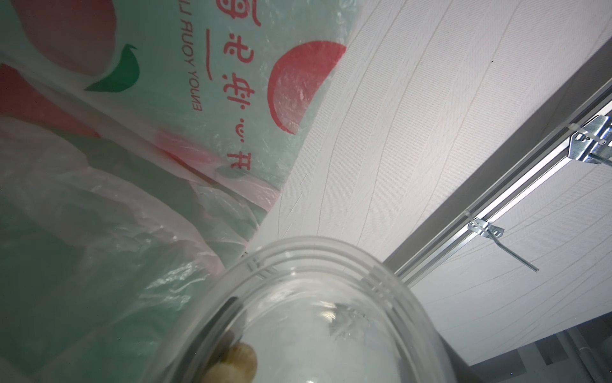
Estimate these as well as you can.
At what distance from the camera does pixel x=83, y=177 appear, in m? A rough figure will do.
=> about 0.11 m
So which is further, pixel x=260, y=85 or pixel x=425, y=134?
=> pixel x=425, y=134
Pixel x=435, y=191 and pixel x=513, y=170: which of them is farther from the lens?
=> pixel x=435, y=191
